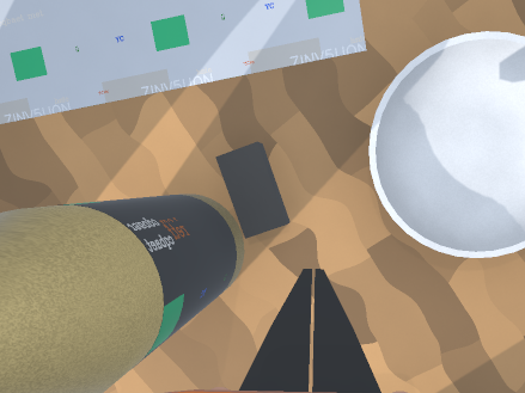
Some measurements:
In the wrist camera frame, the gripper points at the bowl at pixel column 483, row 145 by going up.
The lateral shift required before the jaws line up with the block is 1.2 in to the left.
Straight-line range from the fingertips to the spot at pixel column 426, row 47: 5.3 in.
The straight-line distance between the gripper tips and the bottle is 3.3 in.
Ignoring sideways offset, the block is ahead of the fingertips along the approach axis by 3.0 in.
Horizontally, the bowl is offset from the gripper to the right.
